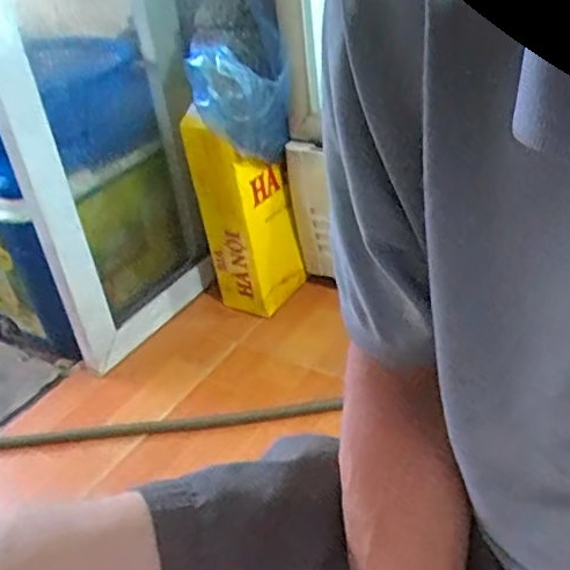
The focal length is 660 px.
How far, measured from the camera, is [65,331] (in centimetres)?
125.2

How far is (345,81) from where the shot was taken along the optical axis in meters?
0.28

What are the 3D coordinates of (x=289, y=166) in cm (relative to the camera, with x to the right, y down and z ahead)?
(0.8, -20.9, 116.5)

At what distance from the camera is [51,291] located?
47.35 inches

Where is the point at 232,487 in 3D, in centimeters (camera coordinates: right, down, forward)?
(-3.4, 13.0, 42.5)

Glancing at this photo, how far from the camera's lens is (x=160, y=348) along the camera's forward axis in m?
1.27

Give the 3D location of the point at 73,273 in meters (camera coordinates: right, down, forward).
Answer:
(-0.337, -0.017, 1.074)

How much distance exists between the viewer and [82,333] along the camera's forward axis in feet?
3.66

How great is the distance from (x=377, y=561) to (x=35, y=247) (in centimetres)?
90.9

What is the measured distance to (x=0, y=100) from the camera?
0.88 metres

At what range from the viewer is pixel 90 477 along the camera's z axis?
1.01 metres

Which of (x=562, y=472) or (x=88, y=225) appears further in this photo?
(x=88, y=225)

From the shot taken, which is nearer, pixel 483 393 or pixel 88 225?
pixel 483 393

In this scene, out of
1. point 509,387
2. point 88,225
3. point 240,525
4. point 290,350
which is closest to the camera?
point 509,387

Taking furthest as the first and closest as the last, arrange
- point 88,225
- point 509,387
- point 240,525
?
point 88,225 > point 240,525 > point 509,387

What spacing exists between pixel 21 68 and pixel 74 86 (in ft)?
0.40

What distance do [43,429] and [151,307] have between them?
282mm

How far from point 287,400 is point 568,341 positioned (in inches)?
36.99

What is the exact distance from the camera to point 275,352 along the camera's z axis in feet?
4.14

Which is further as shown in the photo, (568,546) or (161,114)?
(161,114)

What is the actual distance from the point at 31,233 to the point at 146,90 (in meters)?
0.37

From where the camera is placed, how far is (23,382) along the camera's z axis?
122.9 cm

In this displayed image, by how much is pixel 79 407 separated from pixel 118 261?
26.9 centimetres
